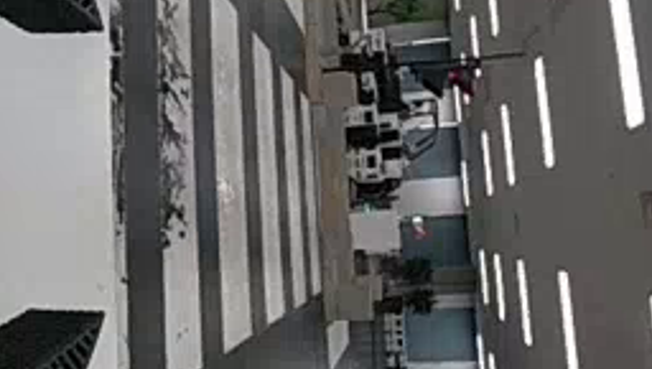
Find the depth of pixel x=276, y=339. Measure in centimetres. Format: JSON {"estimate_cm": 430}
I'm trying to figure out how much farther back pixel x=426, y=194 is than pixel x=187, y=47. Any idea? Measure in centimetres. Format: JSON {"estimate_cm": 1198}
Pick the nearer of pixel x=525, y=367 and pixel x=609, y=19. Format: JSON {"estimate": "pixel x=609, y=19"}
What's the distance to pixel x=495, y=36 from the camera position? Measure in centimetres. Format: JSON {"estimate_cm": 870}
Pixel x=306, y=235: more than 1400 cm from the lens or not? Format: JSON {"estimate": false}
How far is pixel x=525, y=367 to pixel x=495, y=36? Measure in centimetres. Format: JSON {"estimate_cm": 514}
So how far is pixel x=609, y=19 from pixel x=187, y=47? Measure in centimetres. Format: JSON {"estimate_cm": 322}
